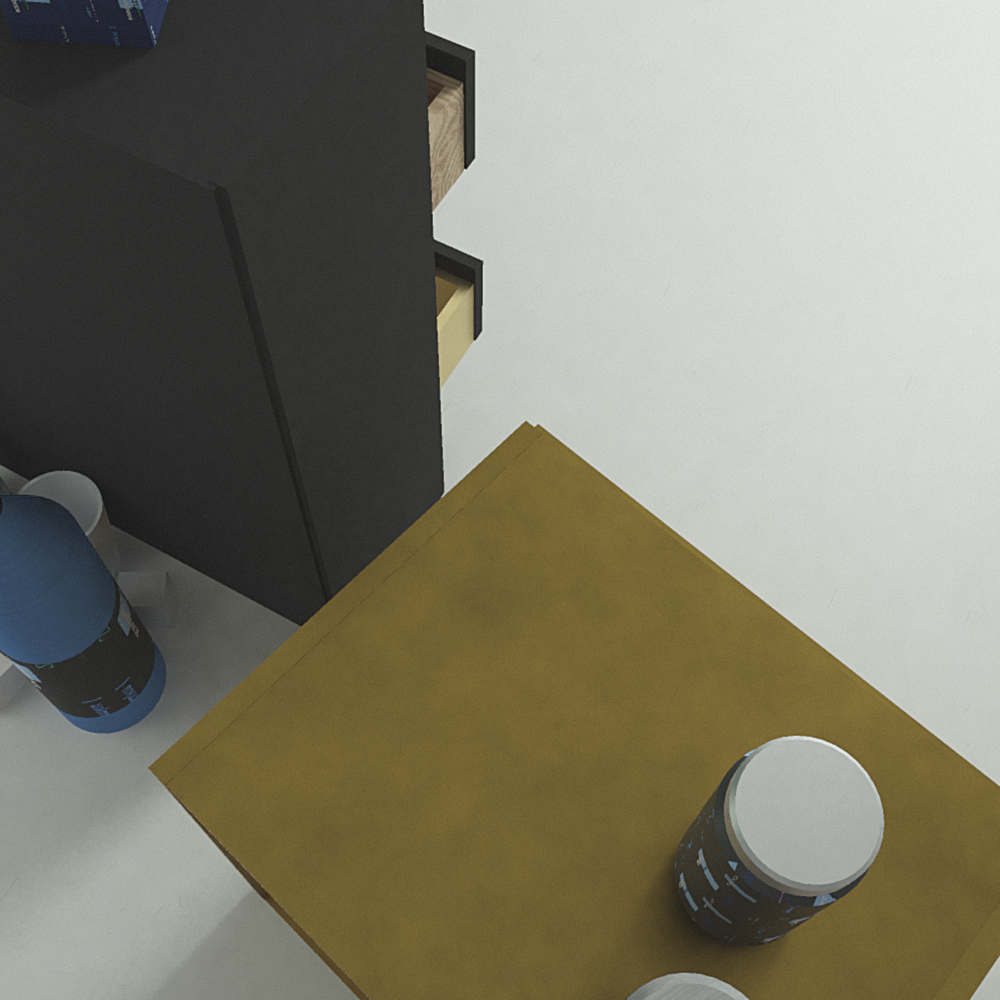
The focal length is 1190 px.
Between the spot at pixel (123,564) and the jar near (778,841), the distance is 0.700 meters.
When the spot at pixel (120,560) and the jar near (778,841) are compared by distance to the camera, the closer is the jar near (778,841).
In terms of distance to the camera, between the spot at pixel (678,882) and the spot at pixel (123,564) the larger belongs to the spot at pixel (123,564).
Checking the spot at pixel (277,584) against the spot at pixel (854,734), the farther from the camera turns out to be the spot at pixel (277,584).
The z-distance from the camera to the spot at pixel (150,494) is 0.899 meters.
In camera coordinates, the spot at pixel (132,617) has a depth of 0.868 meters.
